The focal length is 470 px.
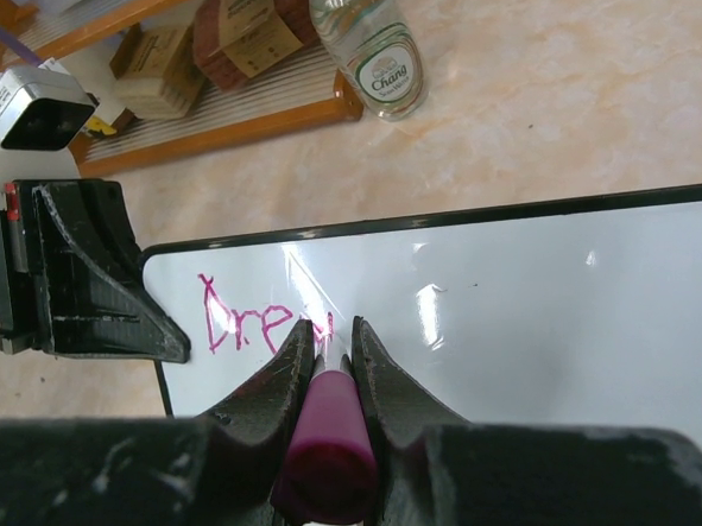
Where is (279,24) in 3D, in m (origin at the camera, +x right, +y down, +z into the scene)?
(-0.074, -0.248, 0.481)

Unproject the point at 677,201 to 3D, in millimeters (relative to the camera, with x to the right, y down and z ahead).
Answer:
(111, -21, 156)

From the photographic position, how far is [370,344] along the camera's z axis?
0.397 ft

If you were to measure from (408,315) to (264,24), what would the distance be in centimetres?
40.0

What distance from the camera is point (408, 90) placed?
1.301 ft

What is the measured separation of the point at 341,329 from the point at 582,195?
0.680 ft

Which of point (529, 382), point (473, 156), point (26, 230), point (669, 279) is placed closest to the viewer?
point (669, 279)

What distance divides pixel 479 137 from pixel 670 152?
0.438ft

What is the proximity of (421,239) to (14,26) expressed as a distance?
2.325 ft

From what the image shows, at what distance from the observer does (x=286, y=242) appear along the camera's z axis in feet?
0.735

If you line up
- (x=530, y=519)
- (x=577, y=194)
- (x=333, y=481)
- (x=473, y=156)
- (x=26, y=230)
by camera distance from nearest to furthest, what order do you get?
(x=530, y=519) < (x=333, y=481) < (x=26, y=230) < (x=577, y=194) < (x=473, y=156)

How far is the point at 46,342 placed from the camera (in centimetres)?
26.1

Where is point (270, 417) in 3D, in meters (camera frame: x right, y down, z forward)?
(-0.013, 0.026, 0.077)

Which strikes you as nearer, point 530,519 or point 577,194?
point 530,519

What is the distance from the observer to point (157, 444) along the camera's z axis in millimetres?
35

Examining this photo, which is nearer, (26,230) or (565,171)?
(26,230)

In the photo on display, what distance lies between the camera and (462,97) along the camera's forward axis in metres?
0.405

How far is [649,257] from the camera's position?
163 mm

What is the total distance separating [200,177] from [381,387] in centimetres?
50.4

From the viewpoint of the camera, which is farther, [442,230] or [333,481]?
[442,230]

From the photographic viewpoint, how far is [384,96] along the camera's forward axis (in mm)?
397

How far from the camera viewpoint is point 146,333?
0.264 metres
